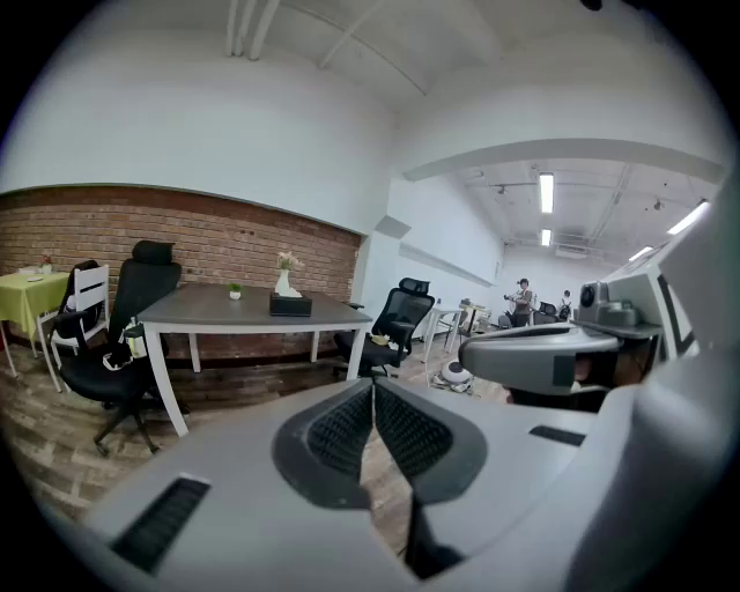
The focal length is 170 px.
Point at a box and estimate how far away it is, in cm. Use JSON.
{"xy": [281, 305], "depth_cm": 79.7}
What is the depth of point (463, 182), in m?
2.876
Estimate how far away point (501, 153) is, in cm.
91.7
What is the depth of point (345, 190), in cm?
148.8
